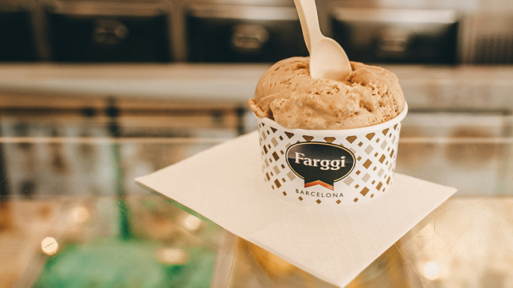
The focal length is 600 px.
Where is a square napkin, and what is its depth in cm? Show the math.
Pixel: (293, 224)
Opposite edges: (135, 179), (404, 234)
Size in the image = sqrt((404 - 135)^2 + (234 - 179)^2) = 275 px
Real size: about 14.1 cm
Depth = focal length * real size / size in the image = 600 * 14.1 / 275 = 30.8 cm
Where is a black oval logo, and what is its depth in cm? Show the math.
Pixel: (320, 163)
Opposite edges: (285, 159), (353, 167)
Size in the image = sqrt((353 - 285)^2 + (167 - 159)^2) = 68 px
Real size: about 3.5 cm
Depth = focal length * real size / size in the image = 600 * 3.5 / 68 = 30.9 cm
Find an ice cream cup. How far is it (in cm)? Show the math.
Pixel: (329, 162)
Opposite edges: (263, 165), (395, 160)
Size in the image = sqrt((395 - 263)^2 + (165 - 160)^2) = 132 px
Real size: about 6.9 cm
Depth = focal length * real size / size in the image = 600 * 6.9 / 132 = 31.4 cm
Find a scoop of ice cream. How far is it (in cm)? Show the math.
Pixel: (326, 97)
Opposite edges: (250, 99), (404, 98)
Size in the image = sqrt((404 - 250)^2 + (99 - 98)^2) = 154 px
Real size: about 8.1 cm
Depth = focal length * real size / size in the image = 600 * 8.1 / 154 = 31.6 cm
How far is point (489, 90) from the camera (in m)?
0.448
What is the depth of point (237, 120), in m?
0.424
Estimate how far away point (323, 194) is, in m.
0.315
